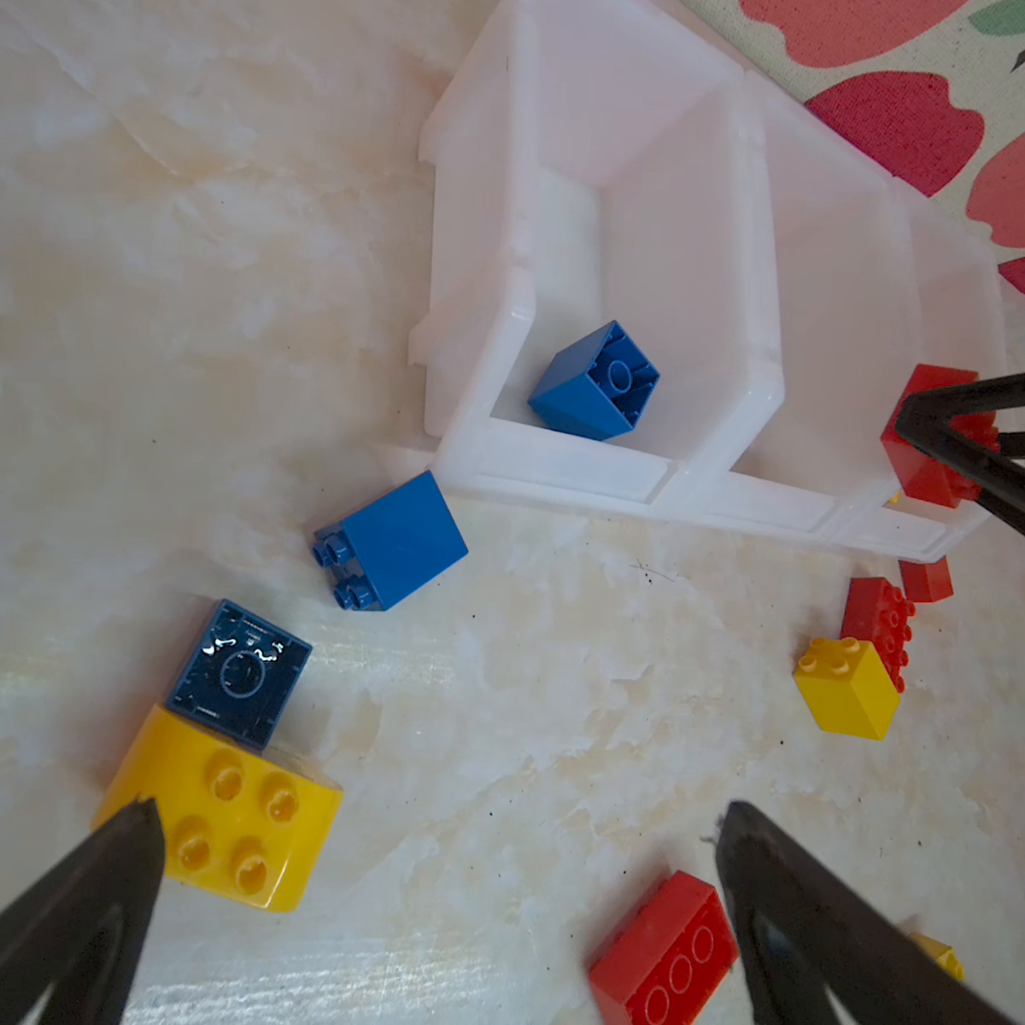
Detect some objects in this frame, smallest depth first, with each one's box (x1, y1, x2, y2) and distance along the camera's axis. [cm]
1. yellow toy block: [93, 706, 343, 912], 15.4 cm
2. blue toy block: [165, 600, 312, 752], 17.8 cm
3. blue toy block: [312, 472, 468, 611], 19.0 cm
4. blue toy block: [529, 320, 660, 441], 23.0 cm
5. white plastic bin: [410, 0, 783, 518], 29.0 cm
6. white plastic bin: [696, 73, 922, 540], 30.5 cm
7. yellow toy block: [794, 638, 900, 741], 30.8 cm

